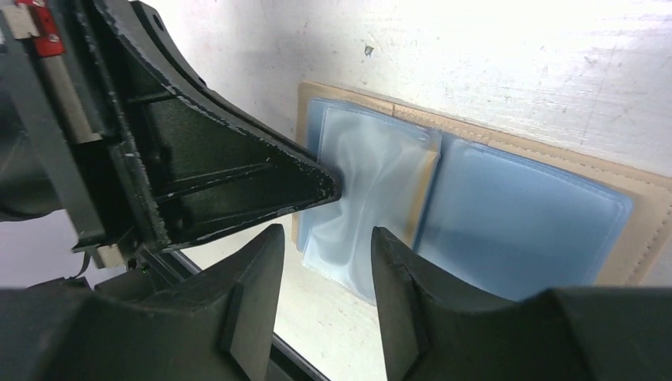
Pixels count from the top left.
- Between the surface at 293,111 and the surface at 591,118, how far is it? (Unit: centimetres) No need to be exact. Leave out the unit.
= 14
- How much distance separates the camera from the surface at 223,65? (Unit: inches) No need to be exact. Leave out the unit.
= 9
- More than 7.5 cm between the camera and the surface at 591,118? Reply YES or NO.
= YES
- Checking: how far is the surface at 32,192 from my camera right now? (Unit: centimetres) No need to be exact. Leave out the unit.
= 13
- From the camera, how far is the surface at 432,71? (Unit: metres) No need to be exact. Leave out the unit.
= 0.14
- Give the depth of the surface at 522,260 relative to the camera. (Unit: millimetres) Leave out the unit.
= 130
